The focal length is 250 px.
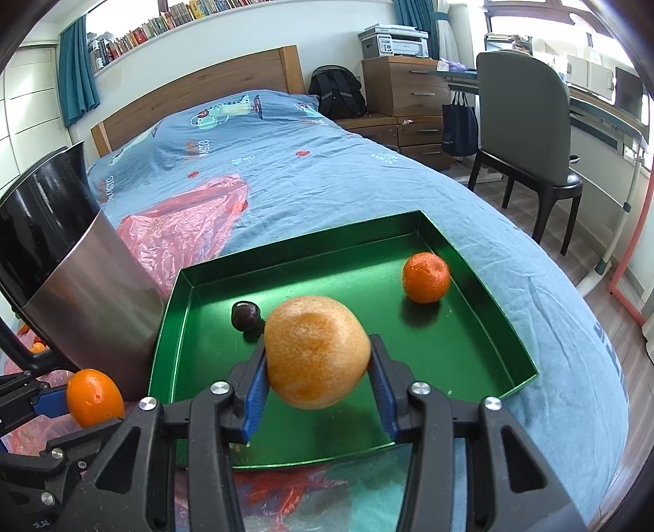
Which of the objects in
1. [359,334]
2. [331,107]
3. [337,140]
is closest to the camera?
[359,334]

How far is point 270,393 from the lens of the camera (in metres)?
0.182

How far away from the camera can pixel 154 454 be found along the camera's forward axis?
0.045 meters

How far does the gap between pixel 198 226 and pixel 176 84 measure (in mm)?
1529

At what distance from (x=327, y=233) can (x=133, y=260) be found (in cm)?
20.9

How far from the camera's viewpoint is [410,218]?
0.275 m

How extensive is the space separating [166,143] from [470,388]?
128.6 cm

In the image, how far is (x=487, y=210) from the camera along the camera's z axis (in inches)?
12.47

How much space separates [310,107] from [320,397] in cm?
143.1

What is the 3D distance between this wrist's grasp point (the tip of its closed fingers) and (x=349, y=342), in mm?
40

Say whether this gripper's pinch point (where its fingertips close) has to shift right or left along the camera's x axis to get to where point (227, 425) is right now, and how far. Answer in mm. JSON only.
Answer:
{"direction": "left", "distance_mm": 29}

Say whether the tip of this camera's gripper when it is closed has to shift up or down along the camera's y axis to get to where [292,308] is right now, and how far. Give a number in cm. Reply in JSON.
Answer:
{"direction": "up", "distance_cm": 2.3}

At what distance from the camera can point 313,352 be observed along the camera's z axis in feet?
0.292

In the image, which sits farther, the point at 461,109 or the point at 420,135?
the point at 420,135

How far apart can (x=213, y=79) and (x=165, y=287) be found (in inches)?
63.43

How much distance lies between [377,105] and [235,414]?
1827 mm

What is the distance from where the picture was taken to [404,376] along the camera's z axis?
0.279ft

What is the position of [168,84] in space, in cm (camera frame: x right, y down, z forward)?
(-98.8, -124.5, 106.2)

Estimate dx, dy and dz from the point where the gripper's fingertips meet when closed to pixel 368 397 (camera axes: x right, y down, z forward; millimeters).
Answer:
(35, 54, 39)

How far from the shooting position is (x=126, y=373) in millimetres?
174

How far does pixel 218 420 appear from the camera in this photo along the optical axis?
0.063m

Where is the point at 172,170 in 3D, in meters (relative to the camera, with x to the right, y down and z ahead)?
(-0.585, -0.415, 0.821)

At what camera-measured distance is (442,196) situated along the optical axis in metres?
0.340

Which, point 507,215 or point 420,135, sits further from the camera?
point 420,135

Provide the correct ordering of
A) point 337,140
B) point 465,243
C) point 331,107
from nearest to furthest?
point 465,243 < point 337,140 < point 331,107

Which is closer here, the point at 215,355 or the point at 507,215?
the point at 215,355

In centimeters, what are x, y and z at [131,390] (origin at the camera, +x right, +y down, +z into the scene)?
(-19.1, 11.7, 18.2)
